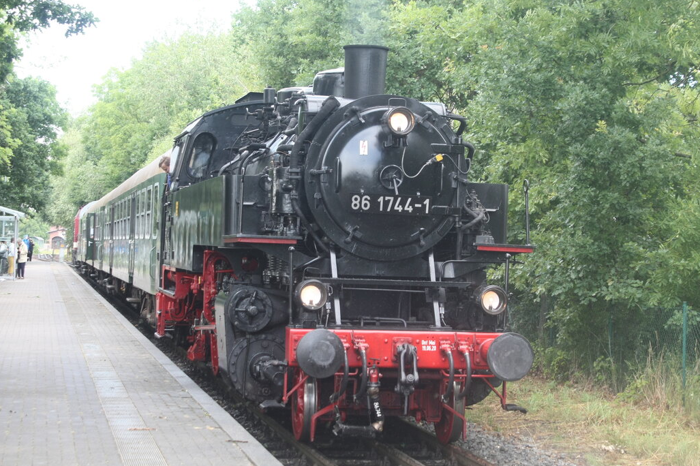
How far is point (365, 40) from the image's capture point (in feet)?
47.9

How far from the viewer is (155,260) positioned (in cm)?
1284

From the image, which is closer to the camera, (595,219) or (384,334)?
(384,334)

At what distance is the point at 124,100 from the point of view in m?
54.2

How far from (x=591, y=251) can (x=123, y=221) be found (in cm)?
1158

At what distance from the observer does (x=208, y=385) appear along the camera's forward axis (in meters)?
10.6

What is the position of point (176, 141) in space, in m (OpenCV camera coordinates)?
(-2.33, -1.23, 11.38)

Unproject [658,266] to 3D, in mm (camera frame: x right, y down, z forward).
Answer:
(3403, 372, 9320)

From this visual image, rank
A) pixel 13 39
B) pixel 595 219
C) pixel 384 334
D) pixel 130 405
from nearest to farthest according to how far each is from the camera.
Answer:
pixel 384 334, pixel 130 405, pixel 595 219, pixel 13 39

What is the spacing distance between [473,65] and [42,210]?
1468 inches

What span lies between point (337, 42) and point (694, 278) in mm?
11858

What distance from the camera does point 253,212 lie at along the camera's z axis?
7398mm

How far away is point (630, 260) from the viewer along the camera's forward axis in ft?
31.8

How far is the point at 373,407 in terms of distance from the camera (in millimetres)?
6794

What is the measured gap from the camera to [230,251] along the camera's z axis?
8.26 metres

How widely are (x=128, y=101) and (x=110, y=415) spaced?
159 feet

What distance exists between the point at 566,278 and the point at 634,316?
119cm

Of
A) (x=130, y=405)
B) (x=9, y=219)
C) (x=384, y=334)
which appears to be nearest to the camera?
(x=384, y=334)

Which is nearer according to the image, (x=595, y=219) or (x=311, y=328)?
(x=311, y=328)

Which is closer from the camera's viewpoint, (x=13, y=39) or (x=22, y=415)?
(x=22, y=415)

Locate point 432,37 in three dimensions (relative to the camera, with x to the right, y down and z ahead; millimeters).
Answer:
(1238, -2932, 12685)

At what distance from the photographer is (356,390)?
653cm

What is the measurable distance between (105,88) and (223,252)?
185 feet
